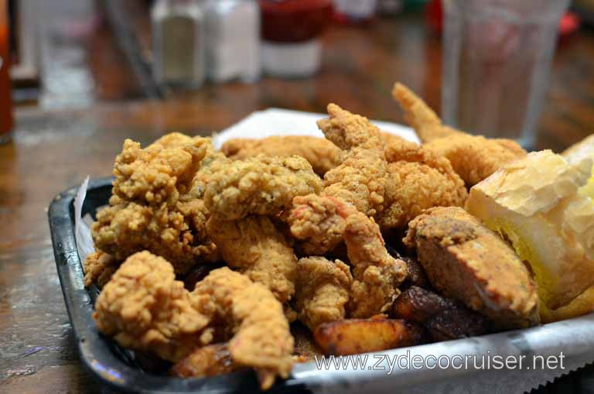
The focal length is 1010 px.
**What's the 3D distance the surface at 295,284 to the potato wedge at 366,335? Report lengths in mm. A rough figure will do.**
Looks like 53 millimeters.

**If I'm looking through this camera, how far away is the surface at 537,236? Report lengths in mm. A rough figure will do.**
The camera is 547 millimeters from the surface at 537,236.

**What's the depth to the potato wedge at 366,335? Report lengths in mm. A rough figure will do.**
The potato wedge at 366,335 sits about 504 millimeters away.

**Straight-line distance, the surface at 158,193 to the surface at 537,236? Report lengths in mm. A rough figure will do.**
Just about 205 millimeters.

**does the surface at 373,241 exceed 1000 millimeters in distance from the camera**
no

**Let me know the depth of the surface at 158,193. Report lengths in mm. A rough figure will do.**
Close to 536 millimeters.

